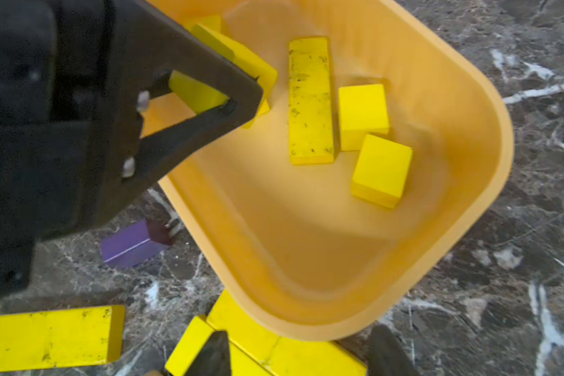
If a printed copy of the photo were rotated by 180 degrees twice, where would the yellow bar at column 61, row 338 be, right or left?
left

If the wrist camera were remounted upside down, on which side of the yellow bar would the gripper show up in its photos, left or right?
left

